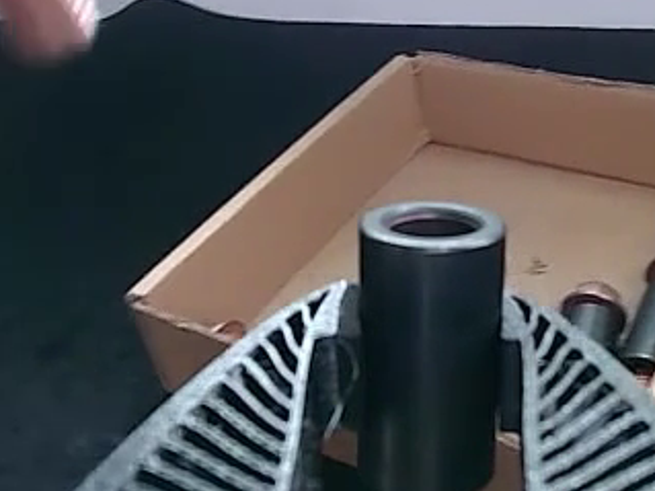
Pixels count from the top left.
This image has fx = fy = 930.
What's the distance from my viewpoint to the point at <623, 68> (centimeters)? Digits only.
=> 41.3
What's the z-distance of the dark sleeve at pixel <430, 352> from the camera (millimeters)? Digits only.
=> 123
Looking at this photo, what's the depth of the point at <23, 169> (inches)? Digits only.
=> 17.1
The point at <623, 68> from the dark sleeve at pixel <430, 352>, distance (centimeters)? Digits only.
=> 32.9
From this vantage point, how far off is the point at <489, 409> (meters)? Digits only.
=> 0.127
